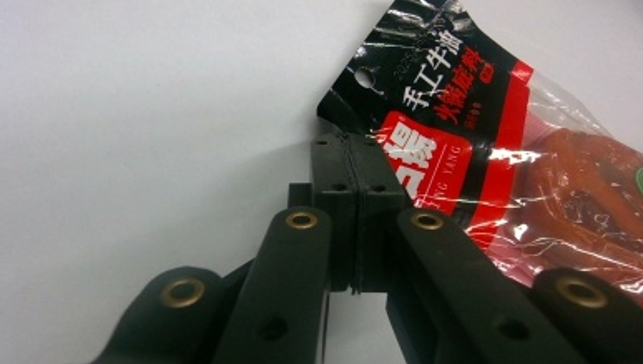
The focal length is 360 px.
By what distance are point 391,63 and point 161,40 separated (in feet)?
0.258

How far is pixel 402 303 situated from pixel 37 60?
0.117 meters

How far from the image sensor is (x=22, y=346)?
7.3 cm

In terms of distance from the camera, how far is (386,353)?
3.80 inches

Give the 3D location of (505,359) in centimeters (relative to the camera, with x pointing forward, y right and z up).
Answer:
(4.6, 2.3, -2.3)

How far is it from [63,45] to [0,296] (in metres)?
0.072

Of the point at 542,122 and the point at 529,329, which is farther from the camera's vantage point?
the point at 542,122

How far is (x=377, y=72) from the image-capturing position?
12.6 centimetres

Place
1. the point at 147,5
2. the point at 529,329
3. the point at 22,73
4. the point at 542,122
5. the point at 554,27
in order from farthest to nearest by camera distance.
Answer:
1. the point at 554,27
2. the point at 542,122
3. the point at 147,5
4. the point at 22,73
5. the point at 529,329

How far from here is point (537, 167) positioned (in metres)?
0.123

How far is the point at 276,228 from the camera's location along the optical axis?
0.073 meters

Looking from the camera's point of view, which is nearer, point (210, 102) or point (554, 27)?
point (210, 102)

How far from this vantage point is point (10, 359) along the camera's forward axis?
2.83 inches

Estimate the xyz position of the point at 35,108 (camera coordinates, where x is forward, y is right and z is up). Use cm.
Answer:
(9.5, -7.7, 2.0)

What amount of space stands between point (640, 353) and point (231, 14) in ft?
0.463

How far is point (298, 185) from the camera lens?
3.74 inches

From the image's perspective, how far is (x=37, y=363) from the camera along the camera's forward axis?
7.3 cm

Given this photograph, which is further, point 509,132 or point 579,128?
point 579,128

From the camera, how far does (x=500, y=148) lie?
126 millimetres

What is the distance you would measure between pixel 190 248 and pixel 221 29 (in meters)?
0.080

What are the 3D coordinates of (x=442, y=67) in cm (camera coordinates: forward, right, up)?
(13.8, 4.7, 4.4)

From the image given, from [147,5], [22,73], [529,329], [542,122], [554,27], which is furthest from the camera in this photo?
[554,27]

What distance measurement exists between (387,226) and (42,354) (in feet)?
0.253
